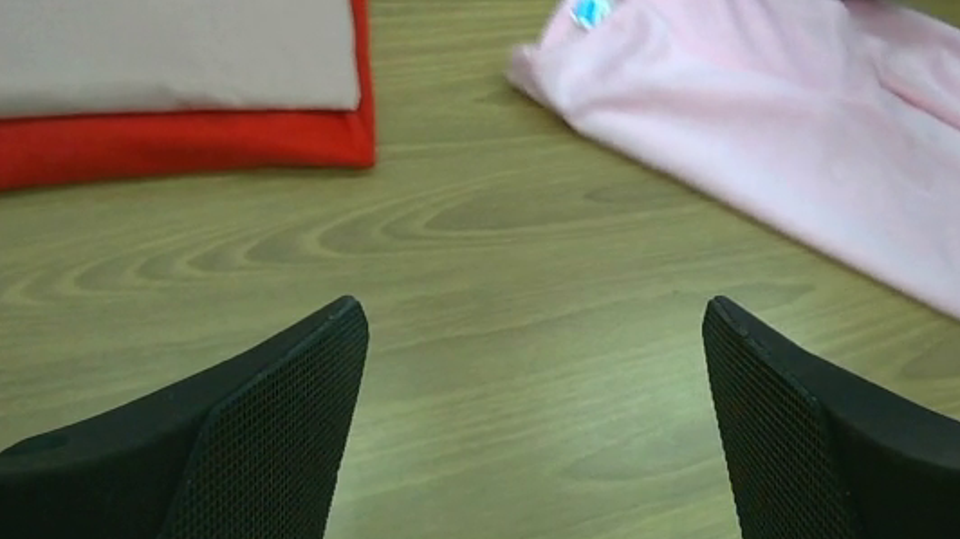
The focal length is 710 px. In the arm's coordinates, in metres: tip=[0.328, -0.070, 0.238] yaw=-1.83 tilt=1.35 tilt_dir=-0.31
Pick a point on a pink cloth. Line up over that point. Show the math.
Pink cloth: pixel (858, 125)
Going straight down, the gripper lands at: (442, 463)
Gap right in the image ≈ 0.272 m
Gap up in the image ≈ 0.236 m
Image right, in the arm's axes = (cos(yaw), sin(yaw)) = (cos(-1.83), sin(-1.83)) = (-0.256, -0.967)
Image up, in the arm's axes = (-sin(yaw), cos(yaw)) = (0.967, -0.256)
Move = gap right · image right + gap up · image up = 0.272 · (-0.256, -0.967) + 0.236 · (0.967, -0.256) = (0.159, -0.323) m
New position = tip + move = (0.328, -0.070) + (0.159, -0.323) = (0.487, -0.393) m
Distance to move = √(0.159² + (-0.323)²) = 0.360 m
Lined up before moving (within 0.02 m)? 0.360 ≥ 0.02, so no
